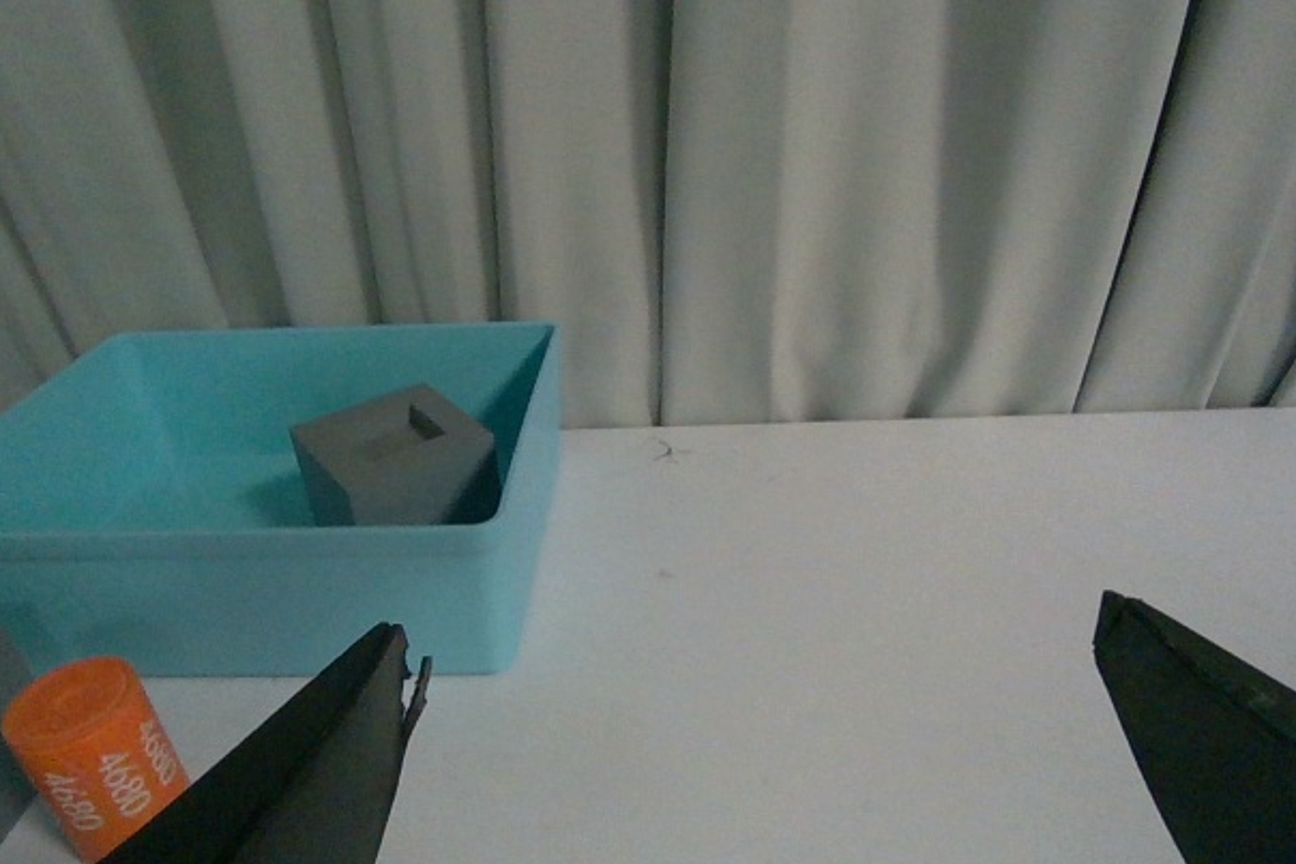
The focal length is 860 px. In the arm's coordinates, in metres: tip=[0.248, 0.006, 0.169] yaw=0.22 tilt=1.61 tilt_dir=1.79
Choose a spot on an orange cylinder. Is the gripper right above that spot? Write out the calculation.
Orange cylinder: at (82, 730)
Where the gripper would land: below the picture
Offset right in the picture ≈ -0.233 m
Offset up in the picture ≈ 0.157 m
Picture right, in the arm's axes = (cos(yaw), sin(yaw)) = (cos(0.22), sin(0.22)) = (0.976, 0.218)
Picture up, in the arm's axes = (-sin(yaw), cos(yaw)) = (-0.218, 0.976)
Move = offset right × picture right + offset up × picture up = -0.233 × (0.976, 0.218) + 0.157 × (-0.218, 0.976) = (-0.262, 0.102) m
Target = tip + move = (0.248, 0.006) + (-0.262, 0.102) = (-0.014, 0.108) m
Length of the move = √((-0.262)² + 0.102²) = 0.281 m
Lined up (within 0.02 m)? 0.281 ≥ 0.02, so no
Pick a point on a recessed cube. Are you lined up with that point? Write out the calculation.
Recessed cube: at (402, 459)
Where the gripper would land: below the picture
Offset right in the picture ≈ -0.155 m
Offset up in the picture ≈ 0.340 m
Picture right, in the arm's axes = (cos(yaw), sin(yaw)) = (cos(0.22), sin(0.22)) = (0.976, 0.218)
Picture up, in the arm's axes = (-sin(yaw), cos(yaw)) = (-0.218, 0.976)
Move = offset right × picture right + offset up × picture up = -0.155 × (0.976, 0.218) + 0.340 × (-0.218, 0.976) = (-0.225, 0.298) m
Target = tip + move = (0.248, 0.006) + (-0.225, 0.298) = (0.023, 0.304) m
Length of the move = √((-0.225)² + 0.298²) = 0.373 m
Lined up (within 0.02 m)? 0.373 ≥ 0.02, so no
